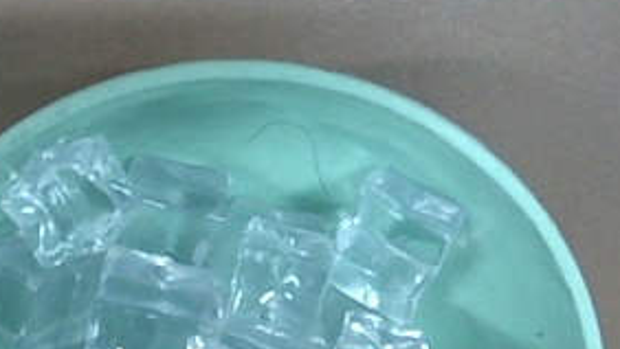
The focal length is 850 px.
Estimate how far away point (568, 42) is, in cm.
19.5
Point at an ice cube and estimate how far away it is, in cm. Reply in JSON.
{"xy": [157, 301], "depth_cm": 17.9}
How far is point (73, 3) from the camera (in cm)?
19.0
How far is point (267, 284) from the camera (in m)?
0.18
